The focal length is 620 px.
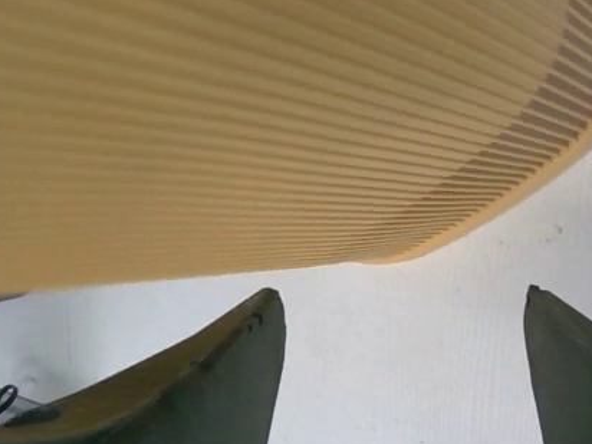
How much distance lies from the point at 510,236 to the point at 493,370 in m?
0.081

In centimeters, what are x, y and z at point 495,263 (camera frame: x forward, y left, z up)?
(34.9, -11.6, -2.4)

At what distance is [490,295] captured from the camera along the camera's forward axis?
35.2 centimetres

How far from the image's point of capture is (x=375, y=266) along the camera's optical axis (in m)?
0.401

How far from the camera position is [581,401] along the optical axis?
9.5 centimetres

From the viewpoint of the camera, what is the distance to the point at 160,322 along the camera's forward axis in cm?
54.4

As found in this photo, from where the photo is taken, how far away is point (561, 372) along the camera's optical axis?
10.8 centimetres

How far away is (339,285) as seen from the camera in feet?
1.378

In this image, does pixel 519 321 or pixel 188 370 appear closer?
pixel 188 370

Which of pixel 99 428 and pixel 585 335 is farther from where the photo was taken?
pixel 585 335

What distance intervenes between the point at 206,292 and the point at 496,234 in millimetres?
246

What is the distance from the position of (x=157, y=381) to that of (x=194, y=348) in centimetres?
1.6

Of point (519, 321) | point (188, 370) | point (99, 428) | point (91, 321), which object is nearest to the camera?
point (99, 428)

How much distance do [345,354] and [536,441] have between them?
13.8cm

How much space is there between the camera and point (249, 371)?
12.0 cm

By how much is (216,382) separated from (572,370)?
0.059 meters

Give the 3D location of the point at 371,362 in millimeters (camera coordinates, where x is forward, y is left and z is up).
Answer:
(410, -51, -94)

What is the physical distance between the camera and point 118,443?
6.9 centimetres

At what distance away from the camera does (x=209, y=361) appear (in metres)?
0.100

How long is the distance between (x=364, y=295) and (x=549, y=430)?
0.293 meters

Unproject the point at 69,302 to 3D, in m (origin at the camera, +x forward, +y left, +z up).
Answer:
(0.626, 0.207, -0.076)

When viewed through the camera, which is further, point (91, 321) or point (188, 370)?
point (91, 321)

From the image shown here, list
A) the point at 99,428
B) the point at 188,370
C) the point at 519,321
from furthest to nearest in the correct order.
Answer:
the point at 519,321 > the point at 188,370 > the point at 99,428
